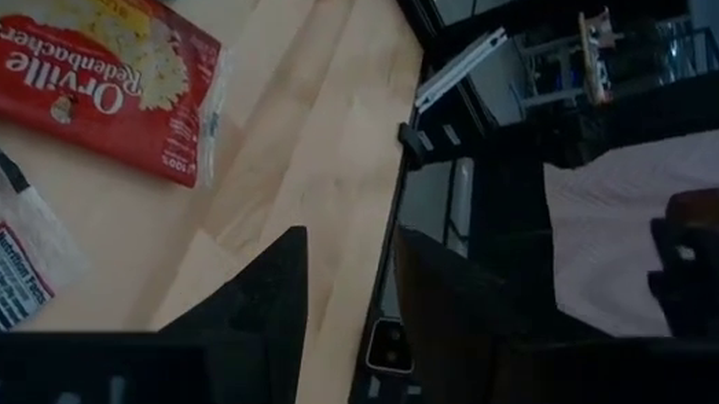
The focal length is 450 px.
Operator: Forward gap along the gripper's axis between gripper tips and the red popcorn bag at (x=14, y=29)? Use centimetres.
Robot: ~10.7 cm.
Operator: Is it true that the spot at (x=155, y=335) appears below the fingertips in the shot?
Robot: Yes.
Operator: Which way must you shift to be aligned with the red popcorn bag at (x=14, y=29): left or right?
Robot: Left.
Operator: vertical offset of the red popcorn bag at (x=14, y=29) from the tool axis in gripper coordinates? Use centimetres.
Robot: Up: 4.8 cm.
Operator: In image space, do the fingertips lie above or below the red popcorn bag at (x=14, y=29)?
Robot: Below.
